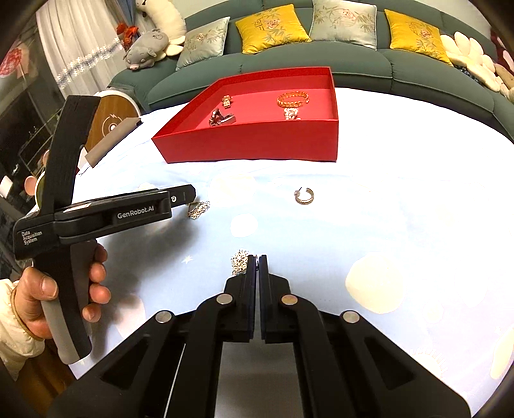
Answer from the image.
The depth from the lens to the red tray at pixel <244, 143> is 209 millimetres.
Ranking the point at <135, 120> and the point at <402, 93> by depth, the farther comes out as the point at <402, 93>.
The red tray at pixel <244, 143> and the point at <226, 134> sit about 22 millimetres from each other.
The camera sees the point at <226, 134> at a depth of 204 millimetres.
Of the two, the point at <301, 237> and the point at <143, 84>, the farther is the point at <143, 84>.
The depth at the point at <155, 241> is 187 millimetres.
